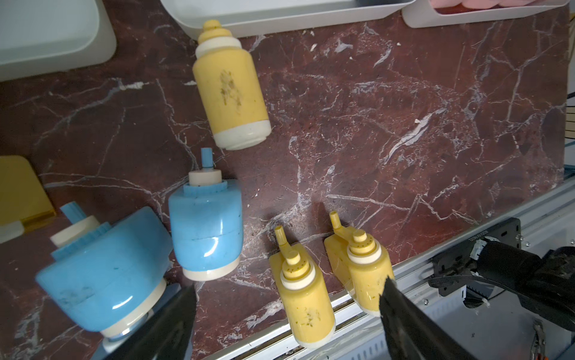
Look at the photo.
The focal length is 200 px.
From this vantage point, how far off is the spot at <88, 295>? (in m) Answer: 0.134
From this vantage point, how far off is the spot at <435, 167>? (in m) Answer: 0.315
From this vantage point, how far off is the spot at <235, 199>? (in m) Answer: 0.165
